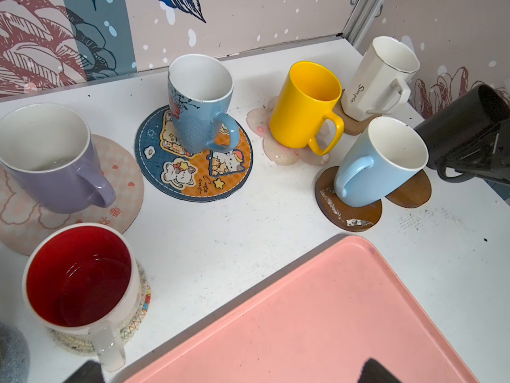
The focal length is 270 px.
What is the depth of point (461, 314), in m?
0.379
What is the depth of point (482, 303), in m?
0.395
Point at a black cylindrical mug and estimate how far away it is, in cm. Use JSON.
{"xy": [459, 122], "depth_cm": 37.9}
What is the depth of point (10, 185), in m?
0.326
